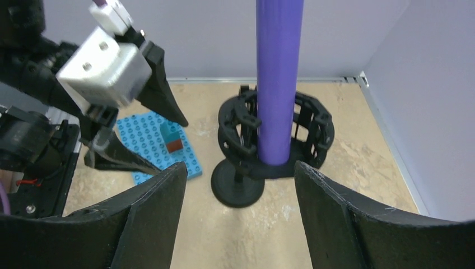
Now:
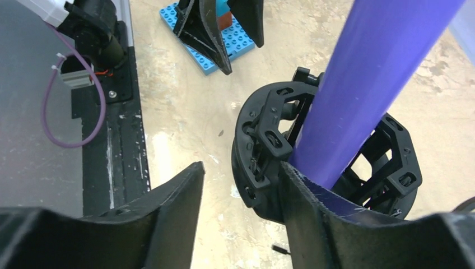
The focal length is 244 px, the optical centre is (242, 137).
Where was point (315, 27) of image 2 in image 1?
hidden
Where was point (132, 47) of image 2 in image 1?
[76, 154]
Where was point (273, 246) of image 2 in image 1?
out of view
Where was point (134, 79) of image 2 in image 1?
[63, 191]
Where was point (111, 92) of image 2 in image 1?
[29, 206]
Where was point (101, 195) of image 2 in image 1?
out of view
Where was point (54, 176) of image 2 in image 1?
out of view
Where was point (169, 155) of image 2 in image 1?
out of view
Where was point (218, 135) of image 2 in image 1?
out of view
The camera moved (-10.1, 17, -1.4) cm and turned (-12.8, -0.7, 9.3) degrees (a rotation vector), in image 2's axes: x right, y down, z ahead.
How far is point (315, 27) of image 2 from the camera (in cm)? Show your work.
Same point in image 1: hidden, so can't triangulate
Depth ≈ 54.9 cm
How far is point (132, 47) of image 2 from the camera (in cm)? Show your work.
Same point in image 1: (76, 154)
Lens distortion: small
Corrected for the turn = (76, 154) rotated by (12.8, 0.7, -9.3) degrees = (81, 126)
Parallax in y = 126 - 47 = 79 px
Pixels from centre = 126 - 137 = -11 px
Depth = (focal length · move down - pixels from centre · move ahead) / parallax = (244 · 17 - (-11) · (-1.4)) / 79 = (4148 - 15.4) / 79 = 4132.6 / 79 = 52.3 cm
